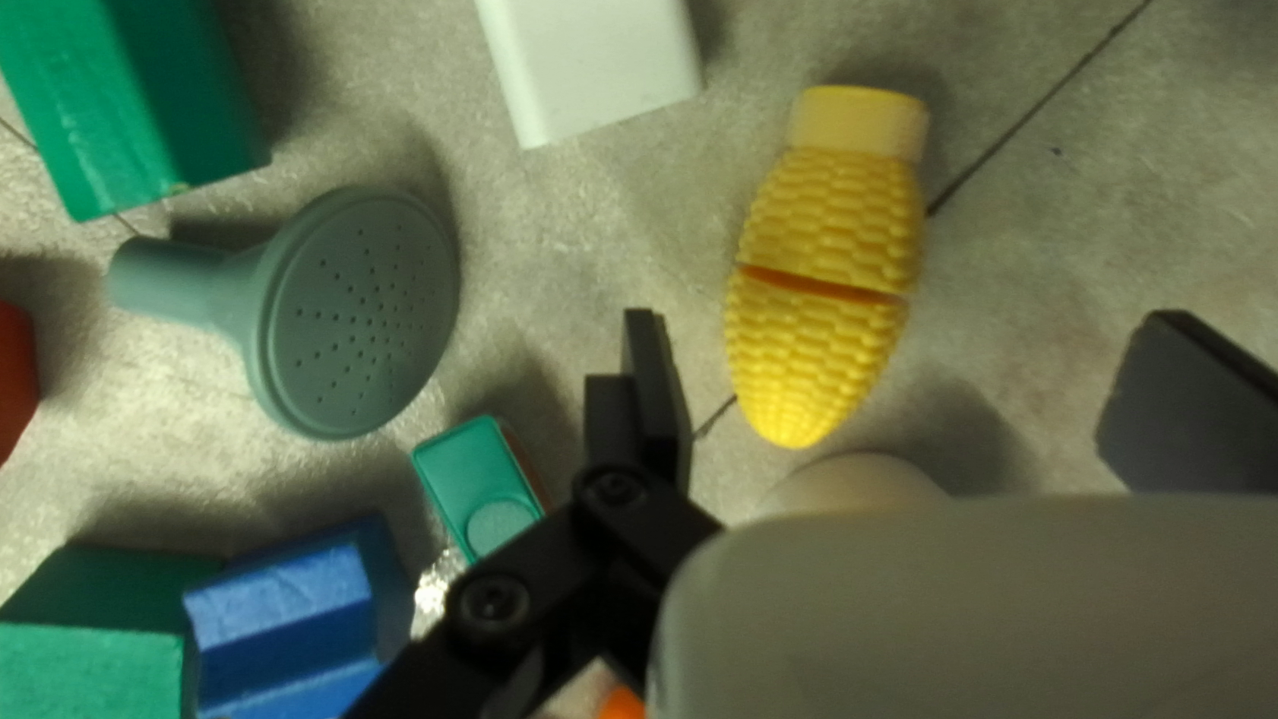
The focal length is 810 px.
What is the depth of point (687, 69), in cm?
16.0
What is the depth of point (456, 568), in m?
0.211
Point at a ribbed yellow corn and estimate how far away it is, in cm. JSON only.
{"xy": [825, 267], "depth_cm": 16.0}
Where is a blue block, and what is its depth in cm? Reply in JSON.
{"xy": [301, 624], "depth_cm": 17.8}
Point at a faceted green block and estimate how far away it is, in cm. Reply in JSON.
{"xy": [124, 82], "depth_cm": 14.1}
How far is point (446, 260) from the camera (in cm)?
18.4
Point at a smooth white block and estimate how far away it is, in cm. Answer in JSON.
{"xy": [580, 15], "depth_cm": 15.6}
